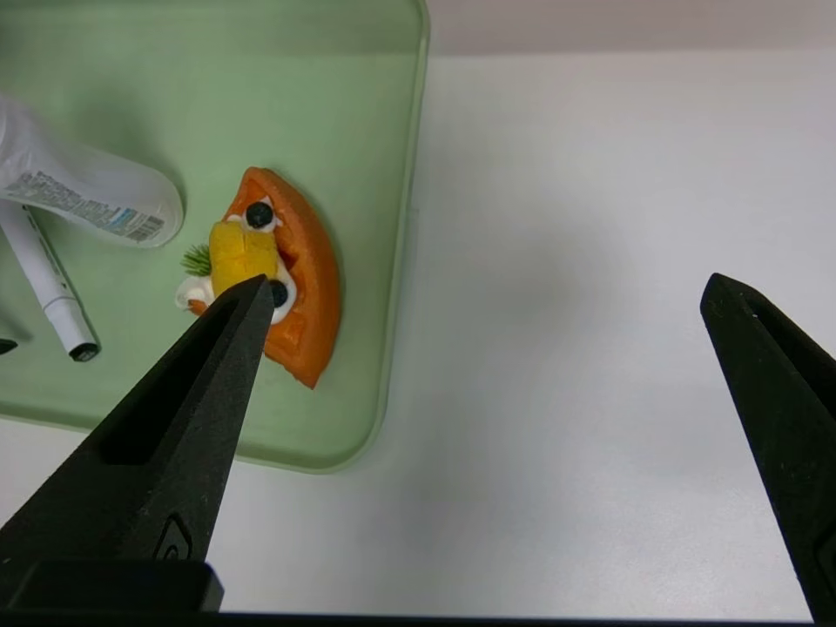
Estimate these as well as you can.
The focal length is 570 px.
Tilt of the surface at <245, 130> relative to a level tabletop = 0 deg
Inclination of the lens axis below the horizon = 74 deg
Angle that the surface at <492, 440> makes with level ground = 0 deg
